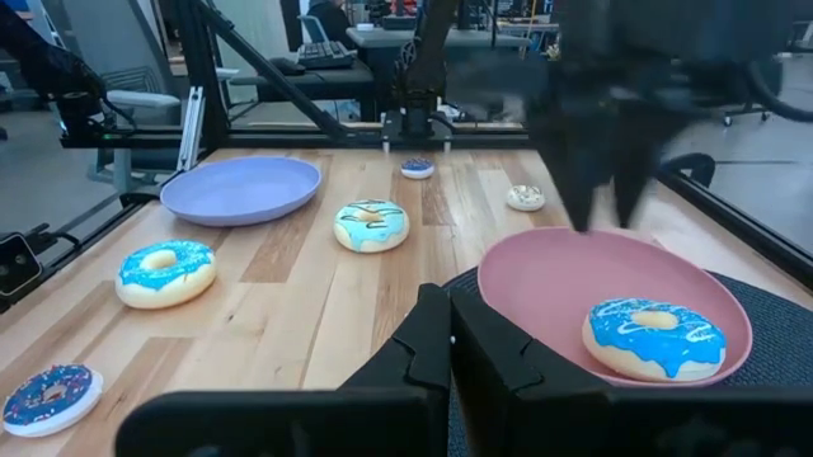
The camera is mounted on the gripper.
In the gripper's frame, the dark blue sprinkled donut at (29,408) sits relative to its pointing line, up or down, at 13 cm down.
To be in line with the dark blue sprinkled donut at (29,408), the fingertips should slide 24 cm to the left.
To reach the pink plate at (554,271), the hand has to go right.
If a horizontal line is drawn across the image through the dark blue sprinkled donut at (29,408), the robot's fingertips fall above it.
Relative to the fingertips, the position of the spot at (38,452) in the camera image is lower.
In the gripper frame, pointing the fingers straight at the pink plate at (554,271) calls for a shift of 12 cm to the right and 11 cm down.
